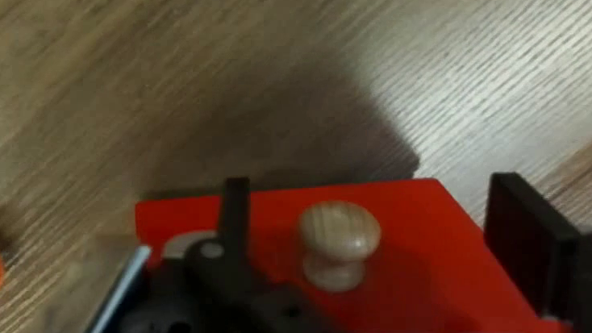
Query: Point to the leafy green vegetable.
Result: There isn't a leafy green vegetable in this view.
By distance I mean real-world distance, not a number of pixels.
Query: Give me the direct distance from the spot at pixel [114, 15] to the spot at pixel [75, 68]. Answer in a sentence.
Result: Going straight from the spot at pixel [114, 15] to the spot at pixel [75, 68] covers 2.1 cm.
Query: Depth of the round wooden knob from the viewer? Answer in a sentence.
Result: The picture puts the round wooden knob at a depth of 17.3 cm.
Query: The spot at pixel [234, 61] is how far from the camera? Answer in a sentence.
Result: From where the picture was taken, the spot at pixel [234, 61] is about 18.9 cm away.
